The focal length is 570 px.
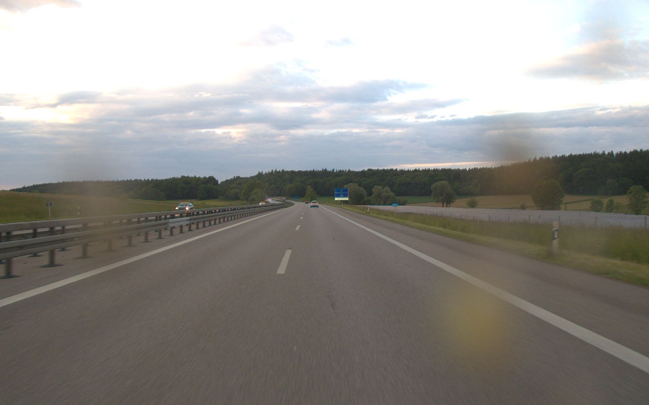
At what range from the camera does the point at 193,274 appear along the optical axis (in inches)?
477

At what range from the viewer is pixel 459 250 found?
18606 mm

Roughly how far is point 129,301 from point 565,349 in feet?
20.7

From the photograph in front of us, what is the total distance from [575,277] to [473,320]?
5.56 metres

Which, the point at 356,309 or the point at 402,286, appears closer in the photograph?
the point at 356,309

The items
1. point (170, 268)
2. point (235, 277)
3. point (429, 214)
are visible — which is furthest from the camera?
point (429, 214)

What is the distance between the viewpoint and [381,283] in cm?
1093

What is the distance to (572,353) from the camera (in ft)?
19.4

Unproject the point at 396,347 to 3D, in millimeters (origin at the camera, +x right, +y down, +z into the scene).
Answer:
(769, 1486, 6091)

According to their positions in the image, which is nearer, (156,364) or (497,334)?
(156,364)

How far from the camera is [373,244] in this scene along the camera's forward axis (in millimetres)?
20815

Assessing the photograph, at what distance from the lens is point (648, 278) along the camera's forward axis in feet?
36.5

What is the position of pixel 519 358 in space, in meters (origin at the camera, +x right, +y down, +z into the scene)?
(1.96, 1.50, 5.70)

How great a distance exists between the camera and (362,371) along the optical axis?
17.1ft

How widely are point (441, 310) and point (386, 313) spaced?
0.85 metres

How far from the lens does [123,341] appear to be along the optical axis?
21.0 feet

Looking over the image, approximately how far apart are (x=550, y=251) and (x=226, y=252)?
9.43 meters

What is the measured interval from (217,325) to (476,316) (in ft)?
11.5

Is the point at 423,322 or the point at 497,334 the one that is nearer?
the point at 497,334

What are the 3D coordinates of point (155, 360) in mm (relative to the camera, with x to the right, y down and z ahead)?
(-1642, 1469, 5562)

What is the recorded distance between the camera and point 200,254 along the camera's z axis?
655 inches

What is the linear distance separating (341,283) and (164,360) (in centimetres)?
564

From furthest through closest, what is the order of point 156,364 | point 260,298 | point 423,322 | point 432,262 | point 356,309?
point 432,262 > point 260,298 > point 356,309 > point 423,322 > point 156,364
